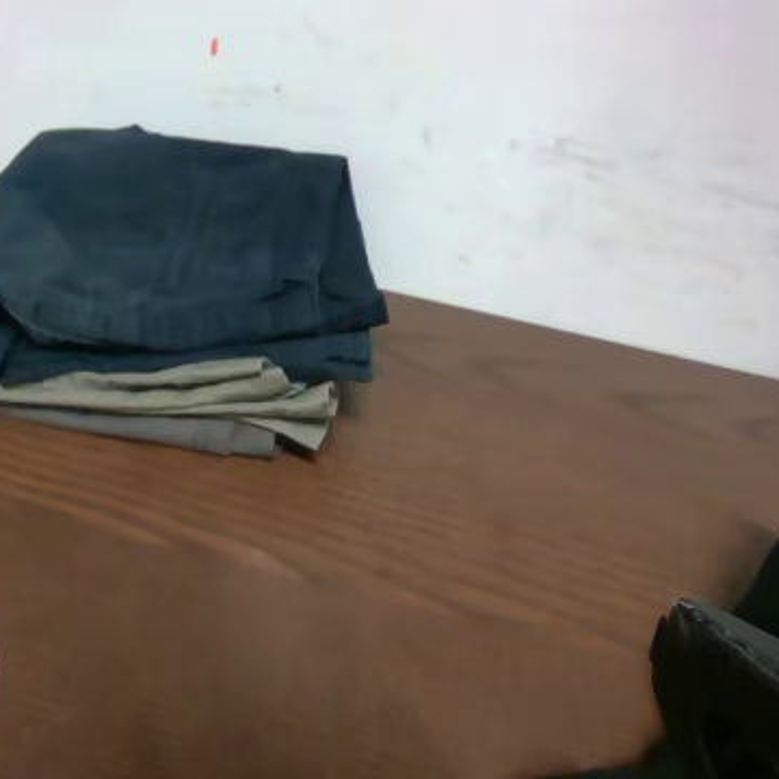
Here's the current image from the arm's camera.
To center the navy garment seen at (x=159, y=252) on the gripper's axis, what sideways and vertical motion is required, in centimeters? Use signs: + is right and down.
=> [-10.2, 4.1]
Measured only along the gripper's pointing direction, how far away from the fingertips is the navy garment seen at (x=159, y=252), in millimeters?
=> 352
